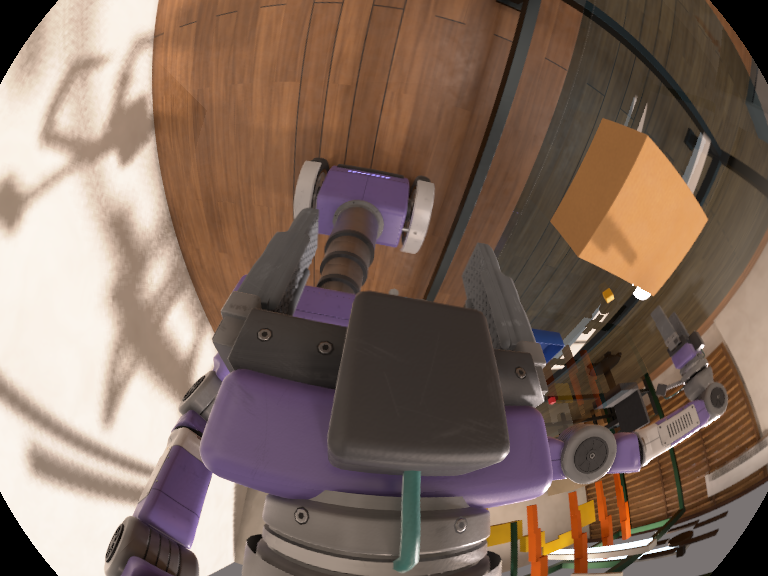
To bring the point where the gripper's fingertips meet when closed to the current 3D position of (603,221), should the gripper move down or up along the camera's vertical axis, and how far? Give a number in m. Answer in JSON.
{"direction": "up", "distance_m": 0.086}

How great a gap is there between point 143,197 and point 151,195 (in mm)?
75

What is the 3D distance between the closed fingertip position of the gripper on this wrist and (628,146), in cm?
45.6

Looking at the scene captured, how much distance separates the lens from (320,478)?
1.72 inches

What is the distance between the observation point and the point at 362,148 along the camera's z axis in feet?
3.638

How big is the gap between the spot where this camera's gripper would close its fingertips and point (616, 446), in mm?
432

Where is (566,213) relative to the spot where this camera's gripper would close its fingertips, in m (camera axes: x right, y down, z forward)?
(0.357, -0.122, 0.264)

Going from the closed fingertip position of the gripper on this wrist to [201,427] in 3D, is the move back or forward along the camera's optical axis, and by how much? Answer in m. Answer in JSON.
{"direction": "forward", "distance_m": 0.144}

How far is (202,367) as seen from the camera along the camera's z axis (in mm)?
2089

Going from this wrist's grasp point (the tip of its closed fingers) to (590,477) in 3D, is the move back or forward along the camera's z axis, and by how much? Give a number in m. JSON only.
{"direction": "forward", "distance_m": 0.067}

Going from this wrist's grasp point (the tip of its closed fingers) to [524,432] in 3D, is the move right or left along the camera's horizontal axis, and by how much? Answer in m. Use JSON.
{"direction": "right", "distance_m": 0.032}

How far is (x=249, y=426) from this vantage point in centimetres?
4.8

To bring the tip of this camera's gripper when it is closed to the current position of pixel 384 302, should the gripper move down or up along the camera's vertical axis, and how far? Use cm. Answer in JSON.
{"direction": "down", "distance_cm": 3.0}

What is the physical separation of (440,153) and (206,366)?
8.993 feet

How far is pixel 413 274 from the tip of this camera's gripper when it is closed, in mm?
1470

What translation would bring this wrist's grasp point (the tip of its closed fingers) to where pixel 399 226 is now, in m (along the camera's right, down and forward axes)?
(0.052, -0.207, 0.823)

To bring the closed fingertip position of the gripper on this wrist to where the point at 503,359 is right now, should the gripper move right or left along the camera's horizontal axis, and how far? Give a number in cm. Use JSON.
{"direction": "right", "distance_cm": 3.1}

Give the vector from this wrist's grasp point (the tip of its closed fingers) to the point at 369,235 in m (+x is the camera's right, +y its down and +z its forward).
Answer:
(-0.053, -0.141, 0.668)

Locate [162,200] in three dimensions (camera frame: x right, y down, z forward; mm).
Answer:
(-1485, -587, 1245)

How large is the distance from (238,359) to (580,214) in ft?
1.766
